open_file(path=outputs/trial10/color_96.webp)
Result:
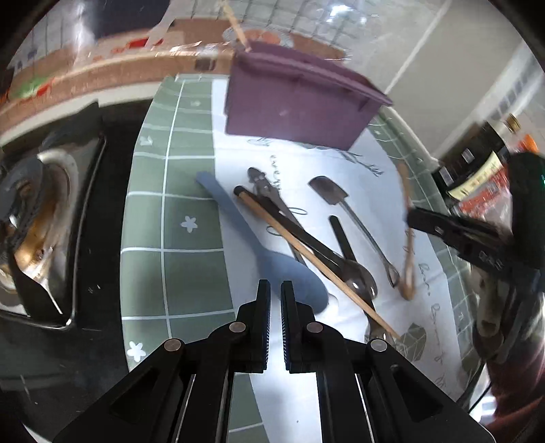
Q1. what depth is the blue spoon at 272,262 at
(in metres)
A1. 0.164 meters

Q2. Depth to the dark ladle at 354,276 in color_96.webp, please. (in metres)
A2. 0.184 meters

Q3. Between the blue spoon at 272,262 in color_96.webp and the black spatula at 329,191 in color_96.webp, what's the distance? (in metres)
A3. 0.111 meters

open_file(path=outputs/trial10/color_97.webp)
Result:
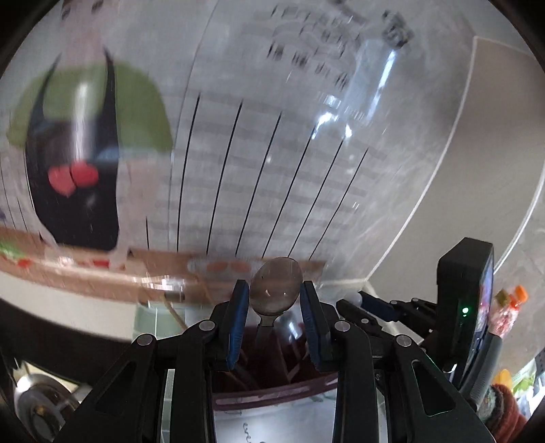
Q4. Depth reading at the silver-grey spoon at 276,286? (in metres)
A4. 0.129 meters

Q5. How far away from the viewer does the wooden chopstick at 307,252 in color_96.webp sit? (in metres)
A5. 0.175 meters

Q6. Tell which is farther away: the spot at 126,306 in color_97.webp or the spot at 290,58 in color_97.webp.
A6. the spot at 126,306 in color_97.webp

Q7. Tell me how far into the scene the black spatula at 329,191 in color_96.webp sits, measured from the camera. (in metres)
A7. 0.225 meters

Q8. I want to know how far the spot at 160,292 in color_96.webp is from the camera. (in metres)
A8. 0.124 meters

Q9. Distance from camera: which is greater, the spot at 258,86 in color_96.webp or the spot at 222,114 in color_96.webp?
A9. the spot at 222,114 in color_96.webp

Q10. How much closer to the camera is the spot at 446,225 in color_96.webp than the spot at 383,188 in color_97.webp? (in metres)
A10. 0.148 meters

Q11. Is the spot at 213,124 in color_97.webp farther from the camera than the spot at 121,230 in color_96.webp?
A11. yes

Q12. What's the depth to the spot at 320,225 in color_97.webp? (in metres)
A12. 0.291 meters

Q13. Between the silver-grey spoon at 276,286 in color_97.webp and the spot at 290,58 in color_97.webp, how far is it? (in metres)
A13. 0.198 meters

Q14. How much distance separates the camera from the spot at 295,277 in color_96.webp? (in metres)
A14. 0.154 meters

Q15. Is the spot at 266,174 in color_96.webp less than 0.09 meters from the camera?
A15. no

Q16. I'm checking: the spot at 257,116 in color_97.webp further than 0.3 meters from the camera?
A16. no

